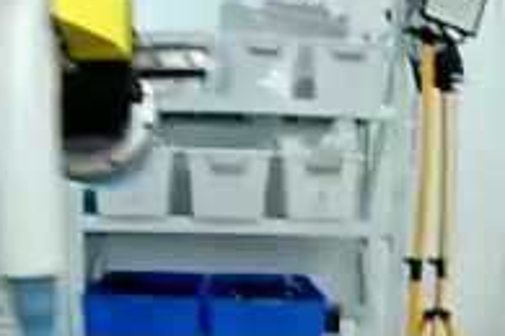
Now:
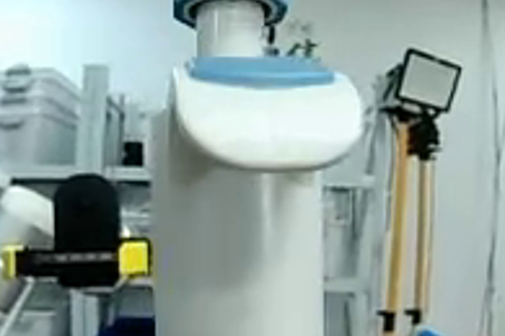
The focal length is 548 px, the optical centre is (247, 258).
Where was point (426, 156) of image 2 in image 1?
[448, 88]
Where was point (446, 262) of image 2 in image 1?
[464, 208]
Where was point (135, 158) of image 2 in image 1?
hidden
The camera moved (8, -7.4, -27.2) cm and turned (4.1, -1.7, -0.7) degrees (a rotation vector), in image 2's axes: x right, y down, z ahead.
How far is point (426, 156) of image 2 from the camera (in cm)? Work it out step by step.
In image 1: (448, 88)
Lens distortion: too large to triangulate
Estimated depth ≈ 224.0 cm
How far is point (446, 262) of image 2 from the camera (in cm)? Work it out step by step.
In image 1: (464, 208)
Lens distortion: too large to triangulate
Estimated depth ≈ 275.0 cm
